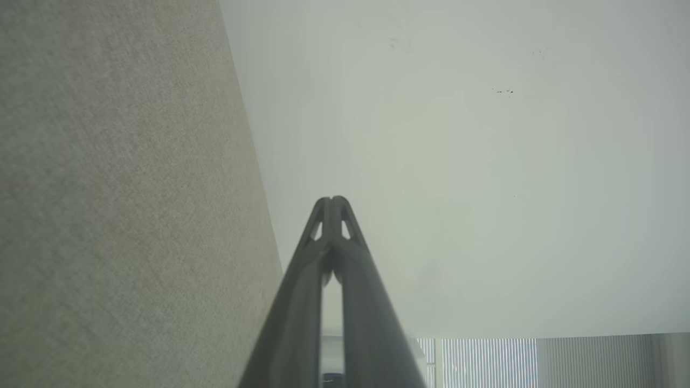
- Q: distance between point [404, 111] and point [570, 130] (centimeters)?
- 38.9 cm
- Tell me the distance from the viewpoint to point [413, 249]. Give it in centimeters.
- 79.7 cm
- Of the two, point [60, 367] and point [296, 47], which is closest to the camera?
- point [60, 367]
